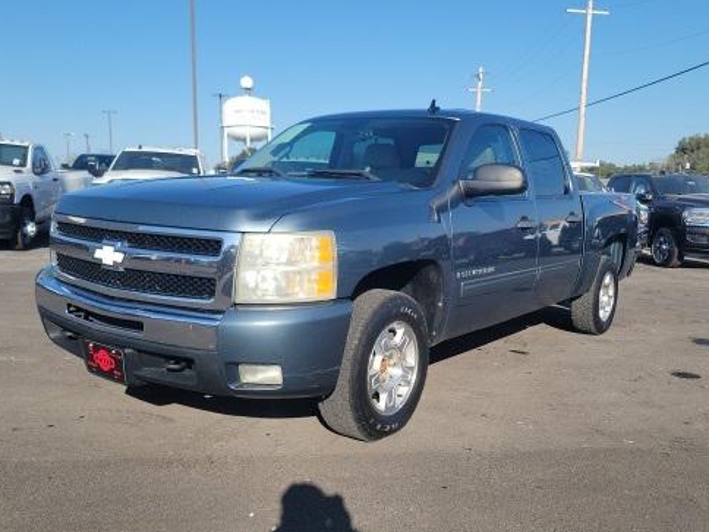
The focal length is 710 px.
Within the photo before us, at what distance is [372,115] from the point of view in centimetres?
522

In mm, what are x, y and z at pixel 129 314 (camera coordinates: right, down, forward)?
(-1119, 241, 3499)

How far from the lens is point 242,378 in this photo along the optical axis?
3347 millimetres

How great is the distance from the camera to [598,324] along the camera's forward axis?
6.93 metres

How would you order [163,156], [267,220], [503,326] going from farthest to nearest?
[163,156]
[503,326]
[267,220]

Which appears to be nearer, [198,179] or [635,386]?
[198,179]

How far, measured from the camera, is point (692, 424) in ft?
14.5

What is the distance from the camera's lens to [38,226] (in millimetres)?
13335

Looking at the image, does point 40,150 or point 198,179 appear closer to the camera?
point 198,179

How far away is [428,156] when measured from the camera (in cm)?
457

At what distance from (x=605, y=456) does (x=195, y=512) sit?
221 centimetres

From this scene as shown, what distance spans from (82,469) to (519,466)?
221 centimetres

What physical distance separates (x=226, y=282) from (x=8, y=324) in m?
4.16

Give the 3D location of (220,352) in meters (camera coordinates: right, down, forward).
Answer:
(-0.62, 0.40, 3.26)

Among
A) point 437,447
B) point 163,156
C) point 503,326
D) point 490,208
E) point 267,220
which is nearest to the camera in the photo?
point 267,220

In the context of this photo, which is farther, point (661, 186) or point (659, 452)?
point (661, 186)

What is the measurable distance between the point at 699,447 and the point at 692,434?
0.21m

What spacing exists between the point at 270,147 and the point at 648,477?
3430 mm

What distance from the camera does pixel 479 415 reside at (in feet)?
14.6

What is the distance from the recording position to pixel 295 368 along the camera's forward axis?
131 inches

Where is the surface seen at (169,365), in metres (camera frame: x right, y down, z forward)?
(-0.90, 0.49, 3.43)

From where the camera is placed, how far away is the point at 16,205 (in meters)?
12.2

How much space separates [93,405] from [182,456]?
102cm
